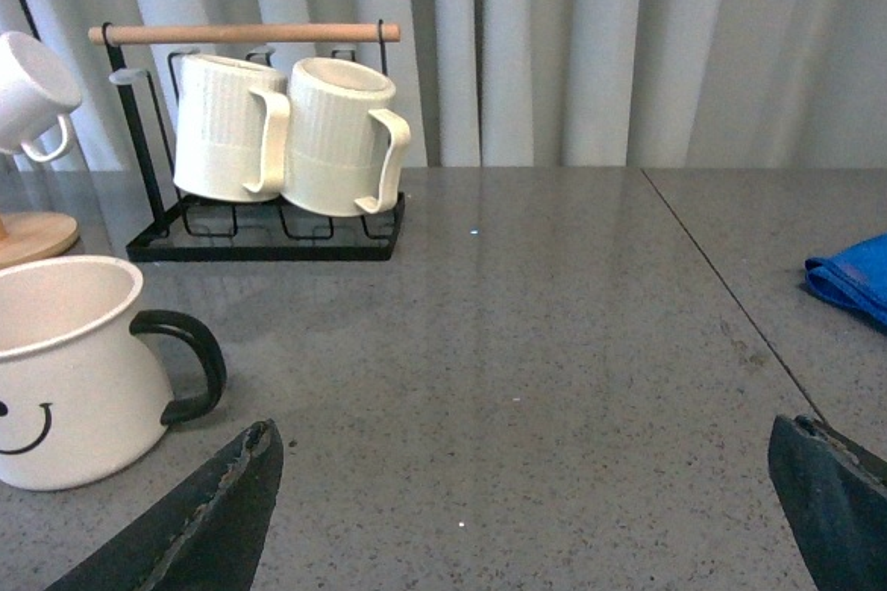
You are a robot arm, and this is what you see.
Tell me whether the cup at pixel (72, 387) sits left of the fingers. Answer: Yes
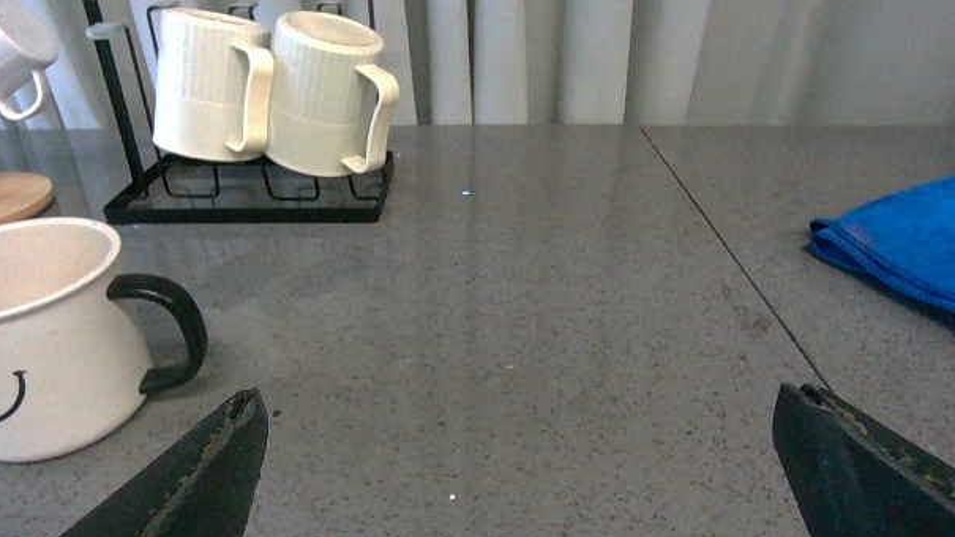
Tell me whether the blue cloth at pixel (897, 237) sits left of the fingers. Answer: No
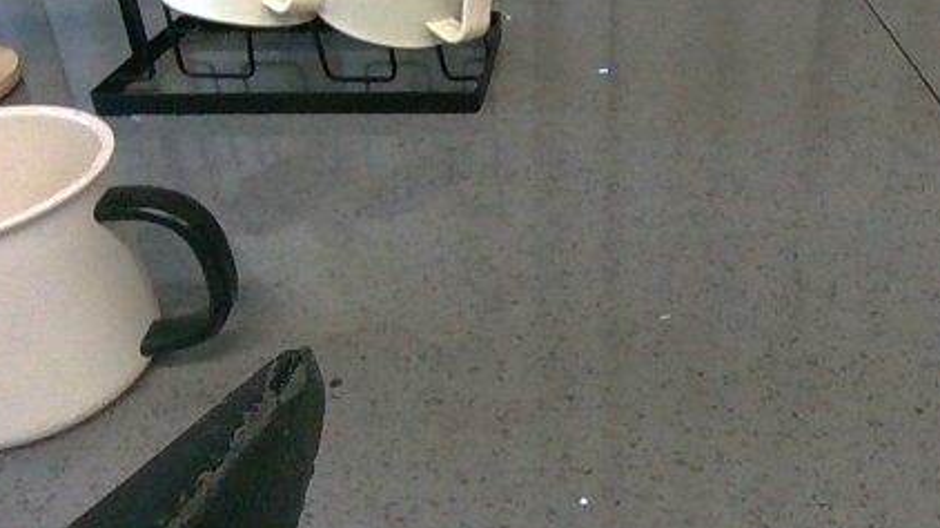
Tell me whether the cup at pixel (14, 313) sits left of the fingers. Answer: Yes
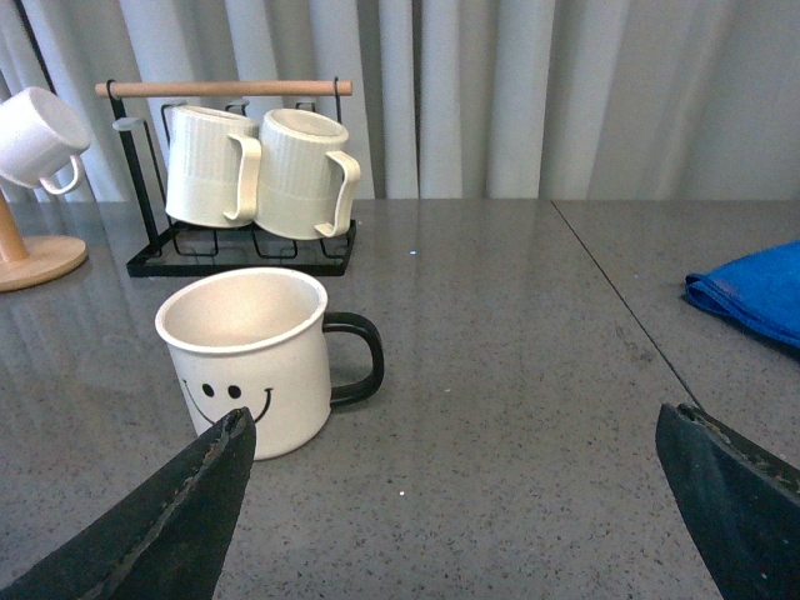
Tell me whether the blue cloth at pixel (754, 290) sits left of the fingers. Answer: No
